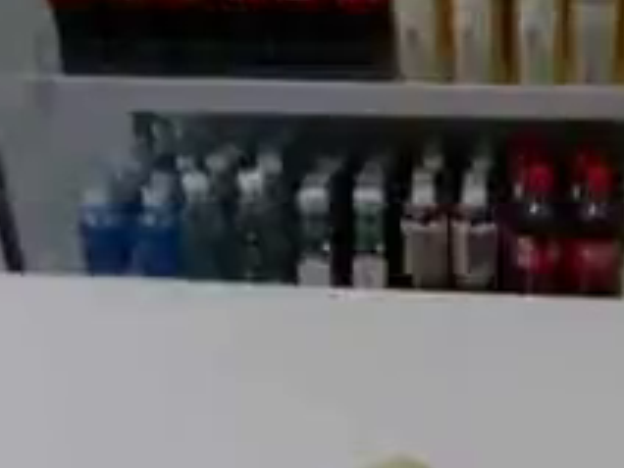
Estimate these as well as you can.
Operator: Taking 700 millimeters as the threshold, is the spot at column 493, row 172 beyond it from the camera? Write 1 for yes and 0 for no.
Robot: 1
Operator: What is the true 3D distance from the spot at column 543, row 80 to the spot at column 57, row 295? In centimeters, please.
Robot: Looks like 77.8 centimeters.
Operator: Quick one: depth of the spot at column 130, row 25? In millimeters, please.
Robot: It's roughly 1323 millimeters from the lens.
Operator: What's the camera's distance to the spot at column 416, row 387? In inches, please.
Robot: That's 17.6 inches.
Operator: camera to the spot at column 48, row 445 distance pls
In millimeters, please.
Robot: The spot at column 48, row 445 sits about 435 millimeters away.
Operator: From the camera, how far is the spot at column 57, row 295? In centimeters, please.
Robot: Somewhere near 57.4 centimeters.
